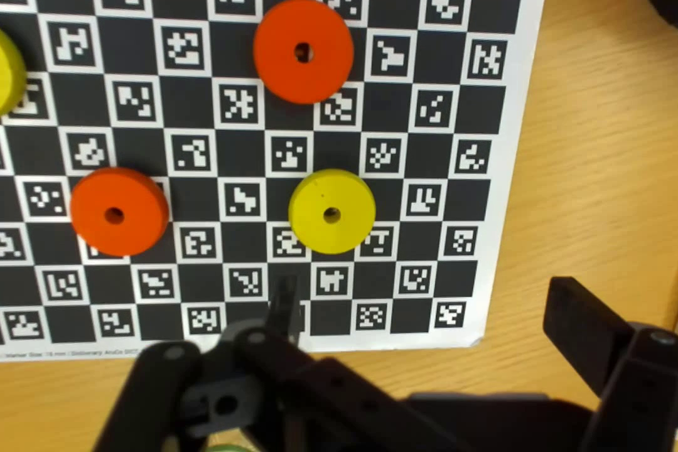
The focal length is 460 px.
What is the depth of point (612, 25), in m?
0.203
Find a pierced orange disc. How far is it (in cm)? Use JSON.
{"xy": [303, 41], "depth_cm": 16.8}
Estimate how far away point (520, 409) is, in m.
0.092
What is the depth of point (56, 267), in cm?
20.0
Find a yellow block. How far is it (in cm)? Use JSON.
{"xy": [331, 206], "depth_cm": 19.3}
